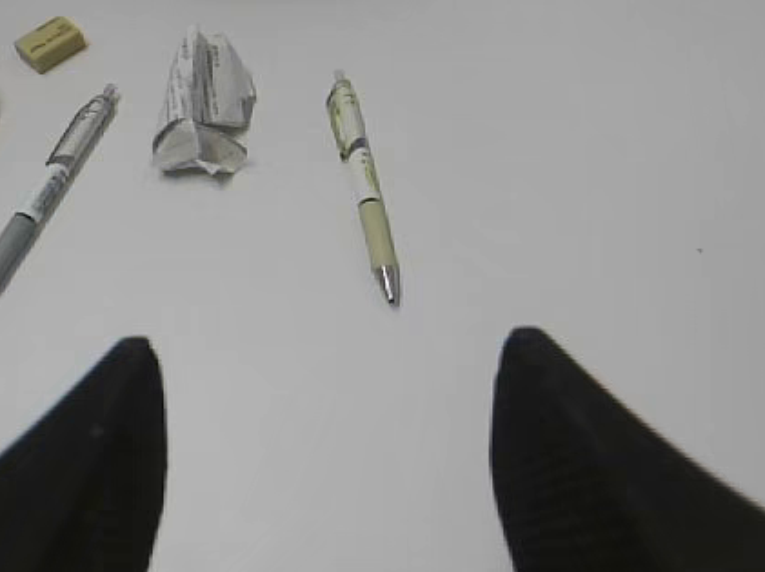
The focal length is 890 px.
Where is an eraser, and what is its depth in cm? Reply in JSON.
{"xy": [55, 40], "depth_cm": 49.2}
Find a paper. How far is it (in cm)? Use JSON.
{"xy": [209, 102], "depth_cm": 44.3}
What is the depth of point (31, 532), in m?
0.07
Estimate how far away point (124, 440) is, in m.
0.10
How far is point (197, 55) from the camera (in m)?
0.44
